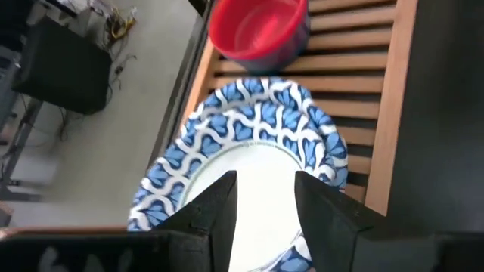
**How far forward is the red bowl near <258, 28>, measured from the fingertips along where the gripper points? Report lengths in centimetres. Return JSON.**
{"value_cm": 24.8}

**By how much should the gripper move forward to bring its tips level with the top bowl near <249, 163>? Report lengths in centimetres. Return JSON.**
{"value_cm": 13.4}

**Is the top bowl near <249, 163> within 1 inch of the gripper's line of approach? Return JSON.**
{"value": false}

